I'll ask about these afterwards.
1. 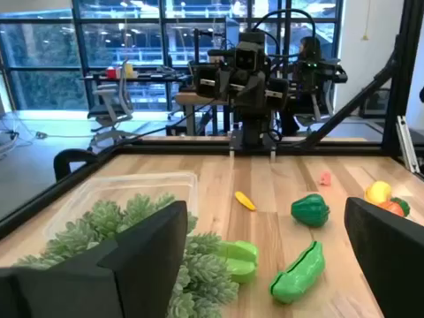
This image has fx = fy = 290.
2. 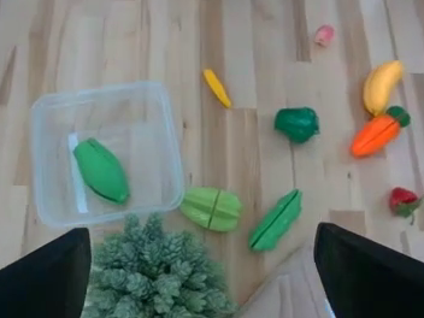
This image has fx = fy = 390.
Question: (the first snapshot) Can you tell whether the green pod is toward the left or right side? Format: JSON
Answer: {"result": "right"}

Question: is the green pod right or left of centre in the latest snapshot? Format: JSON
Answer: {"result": "left"}

